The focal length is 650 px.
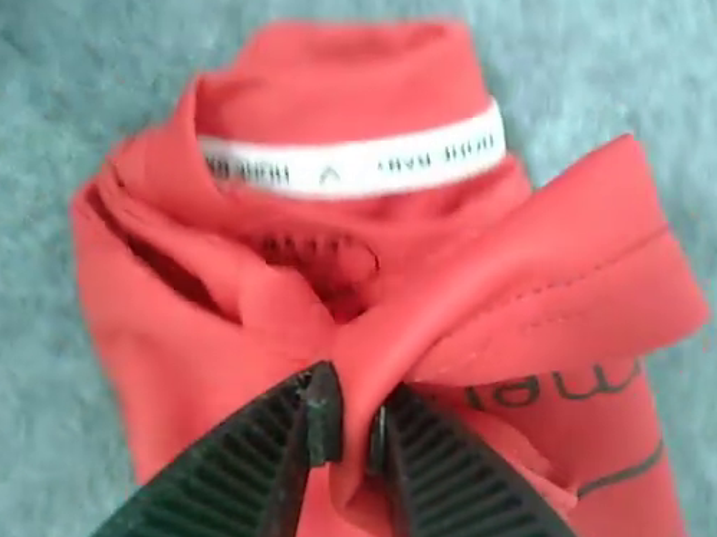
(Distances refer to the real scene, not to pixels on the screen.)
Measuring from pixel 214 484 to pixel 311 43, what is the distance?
0.319 ft

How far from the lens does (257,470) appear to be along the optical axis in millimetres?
100

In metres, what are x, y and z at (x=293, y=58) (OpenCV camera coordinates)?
(-0.014, -0.047, 0.146)

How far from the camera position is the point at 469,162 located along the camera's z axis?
149 millimetres

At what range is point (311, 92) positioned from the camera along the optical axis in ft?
0.466

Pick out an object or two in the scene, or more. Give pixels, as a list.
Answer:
- crumpled red cotton shirt (539,307)

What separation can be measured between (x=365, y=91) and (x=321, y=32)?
0.019m

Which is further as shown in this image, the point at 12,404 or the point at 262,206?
the point at 12,404

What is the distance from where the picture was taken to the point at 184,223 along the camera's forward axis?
0.453ft

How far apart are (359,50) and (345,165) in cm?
2.6

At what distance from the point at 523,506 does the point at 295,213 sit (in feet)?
0.265

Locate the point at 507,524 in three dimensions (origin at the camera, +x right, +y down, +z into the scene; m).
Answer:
(0.021, 0.035, 0.088)

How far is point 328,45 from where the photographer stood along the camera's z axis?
0.484 ft

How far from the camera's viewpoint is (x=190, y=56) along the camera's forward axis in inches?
6.06

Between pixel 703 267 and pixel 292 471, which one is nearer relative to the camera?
pixel 292 471

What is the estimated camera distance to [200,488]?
94 millimetres

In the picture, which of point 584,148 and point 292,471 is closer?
point 292,471

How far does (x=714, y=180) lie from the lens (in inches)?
6.62
